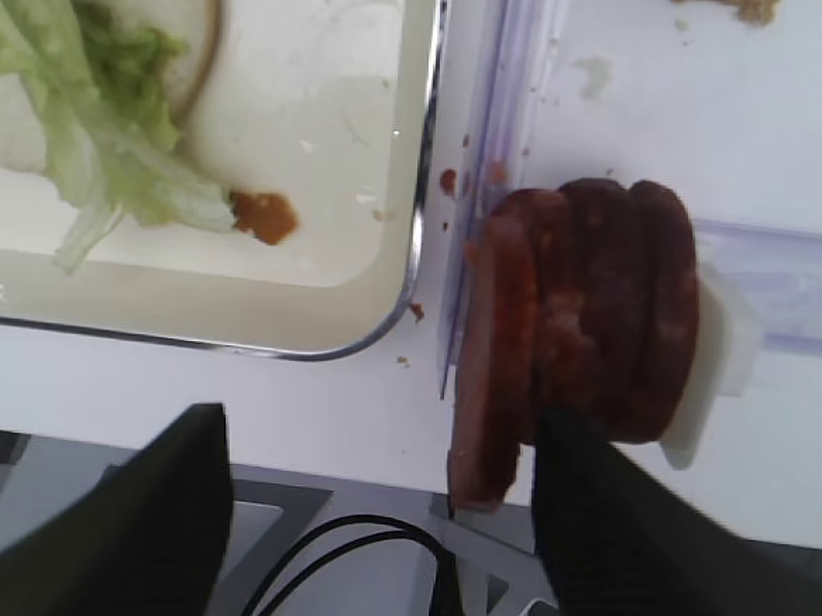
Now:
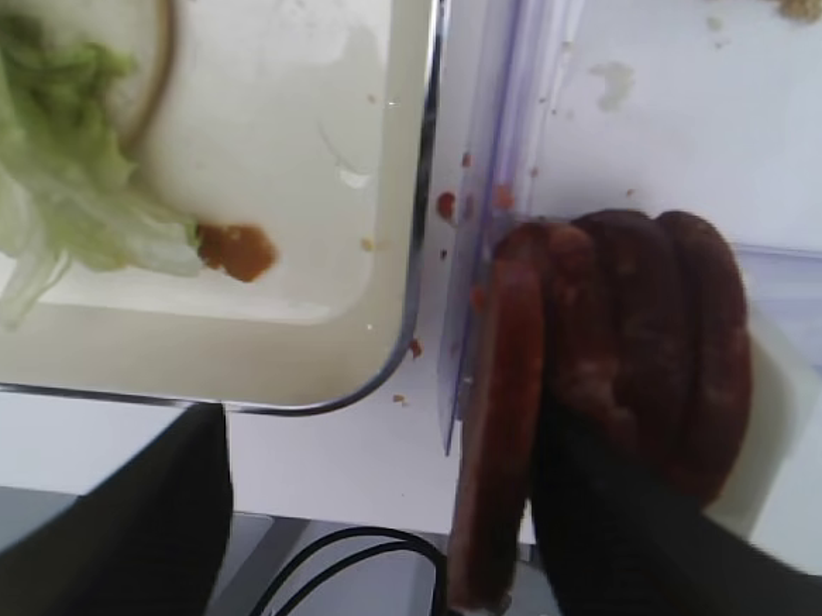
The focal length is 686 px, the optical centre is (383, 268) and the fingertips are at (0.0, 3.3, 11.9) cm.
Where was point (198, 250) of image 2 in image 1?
[231, 210]
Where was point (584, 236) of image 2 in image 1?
[561, 196]
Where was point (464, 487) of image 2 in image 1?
[468, 403]
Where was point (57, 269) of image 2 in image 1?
[111, 220]
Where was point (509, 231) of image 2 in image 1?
[502, 199]
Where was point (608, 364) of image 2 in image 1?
[575, 298]
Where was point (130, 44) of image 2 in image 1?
[183, 30]
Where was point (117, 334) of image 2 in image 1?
[158, 289]
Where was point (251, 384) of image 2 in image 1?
[274, 334]
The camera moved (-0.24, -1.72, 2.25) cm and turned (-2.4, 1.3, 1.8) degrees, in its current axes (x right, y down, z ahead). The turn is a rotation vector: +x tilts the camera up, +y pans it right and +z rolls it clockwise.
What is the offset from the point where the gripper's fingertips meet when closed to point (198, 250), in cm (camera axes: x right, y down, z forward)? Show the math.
Match in image 1: (231, 210)
Lens distortion: small
With the camera's turn undone = (231, 210) rotated by (2.4, -1.3, -1.8) degrees = (212, 186)
Disparity in y = 186 − 250 = -64 px
Pixels from centre = 186 − 268 = -82 px
Depth = (focal length × move down − pixels from centre × move ahead) ÷ disparity = (686 × (-1.72) − (-82) × 2.25) ÷ (-64) = (-1179.92 − (-184.5)) ÷ (-64) = -995.42 ÷ (-64) = 15.6 cm
Right of the camera = (x − centre x) × depth ÷ focal length = (198 − 383) × 15.6 ÷ 686 = -4.2 cm
Down from the camera = (y − centre y) × depth ÷ focal length = (250 − 268) × 15.6 ÷ 686 = -0.4 cm
From the fingertips = (right, down, depth) − fingertips = (-4.2, -0.4, 15.6) − (0.0, 3.3, 11.9) = (-4.2, -3.7, 3.7) cm
Would the fingertips close on that exact spot? no
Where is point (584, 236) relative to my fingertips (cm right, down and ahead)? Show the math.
Match in image 1: (561, 196)
Lens distortion: small
With the camera's turn undone = (561, 196) rotated by (2.4, -1.3, -1.8) degrees = (543, 162)
Disparity in y = 162 − 236 = -74 px
Pixels from centre = 162 − 268 = -106 px
Depth = (focal length × move down − pixels from centre × move ahead) ÷ disparity = (686 × (-1.72) − (-106) × 2.25) ÷ (-74) = (-1179.92 − (-238.5)) ÷ (-74) = -941.42 ÷ (-74) = 12.7 cm
Right of the camera = (x − centre x) × depth ÷ focal length = (584 − 383) × 12.7 ÷ 686 = 3.7 cm
Down from the camera = (y − centre y) × depth ÷ focal length = (236 − 268) × 12.7 ÷ 686 = -0.6 cm
From the fingertips = (right, down, depth) − fingertips = (3.7, -0.6, 12.7) − (0.0, 3.3, 11.9) = (3.7, -3.9, 0.8) cm
Would the fingertips close on that exact spot? no
